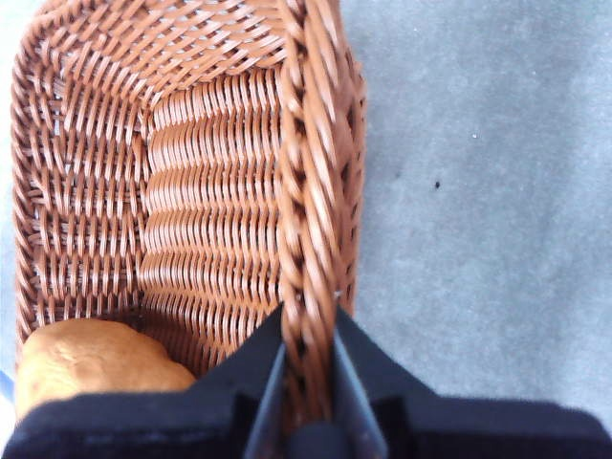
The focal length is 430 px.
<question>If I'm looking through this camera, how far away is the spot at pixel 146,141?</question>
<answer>10.5 inches.</answer>
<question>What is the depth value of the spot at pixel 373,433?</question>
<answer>3.1 inches.</answer>
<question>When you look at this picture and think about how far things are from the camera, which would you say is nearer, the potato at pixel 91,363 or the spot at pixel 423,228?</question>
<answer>The potato at pixel 91,363.</answer>
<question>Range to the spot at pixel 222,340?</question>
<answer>8.3 inches.</answer>
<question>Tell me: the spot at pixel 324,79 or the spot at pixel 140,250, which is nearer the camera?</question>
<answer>The spot at pixel 324,79.</answer>
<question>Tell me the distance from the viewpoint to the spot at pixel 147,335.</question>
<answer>9.8 inches.</answer>
